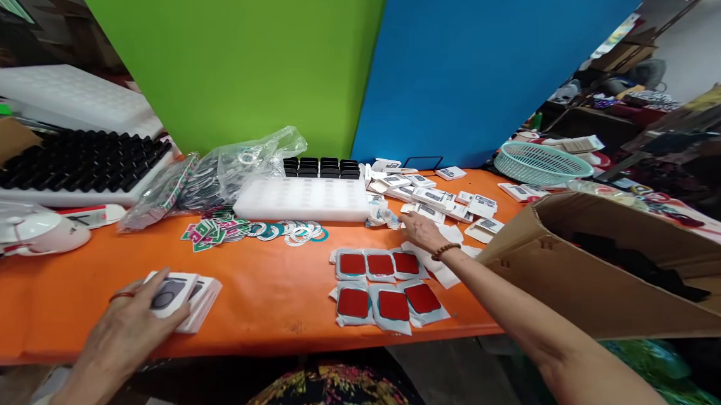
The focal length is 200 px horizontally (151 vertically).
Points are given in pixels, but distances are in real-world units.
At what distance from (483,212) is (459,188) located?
0.624ft

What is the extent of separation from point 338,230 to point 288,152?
0.293 m

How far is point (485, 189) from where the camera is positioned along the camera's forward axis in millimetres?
825

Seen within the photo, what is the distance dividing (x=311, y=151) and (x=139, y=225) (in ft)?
1.701

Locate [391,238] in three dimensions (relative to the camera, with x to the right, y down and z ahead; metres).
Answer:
(0.077, 0.124, 0.547)

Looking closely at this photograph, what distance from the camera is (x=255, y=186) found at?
1.698ft

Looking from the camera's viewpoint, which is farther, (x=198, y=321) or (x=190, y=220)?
(x=190, y=220)

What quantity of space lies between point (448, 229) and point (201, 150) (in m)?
0.800

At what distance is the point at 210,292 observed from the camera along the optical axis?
0.332 meters

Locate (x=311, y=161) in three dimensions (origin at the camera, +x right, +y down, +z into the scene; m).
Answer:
(-0.160, -0.178, 0.629)

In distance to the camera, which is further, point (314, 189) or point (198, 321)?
point (314, 189)

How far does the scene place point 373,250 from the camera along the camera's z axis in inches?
19.26

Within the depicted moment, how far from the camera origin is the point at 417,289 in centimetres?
43.3

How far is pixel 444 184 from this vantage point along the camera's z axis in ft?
2.683

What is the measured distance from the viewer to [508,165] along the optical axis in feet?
3.091

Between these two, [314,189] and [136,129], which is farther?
[136,129]

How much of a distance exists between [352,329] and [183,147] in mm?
799

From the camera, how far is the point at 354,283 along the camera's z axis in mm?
419

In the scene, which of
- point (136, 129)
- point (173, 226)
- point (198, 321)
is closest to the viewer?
point (198, 321)

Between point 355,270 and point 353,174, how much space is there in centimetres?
35.3

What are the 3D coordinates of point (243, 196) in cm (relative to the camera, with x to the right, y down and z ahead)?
(-30.5, -2.2, 48.6)

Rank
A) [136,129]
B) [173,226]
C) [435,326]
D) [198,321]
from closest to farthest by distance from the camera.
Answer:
[198,321] → [435,326] → [173,226] → [136,129]

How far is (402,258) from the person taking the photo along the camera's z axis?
485 millimetres
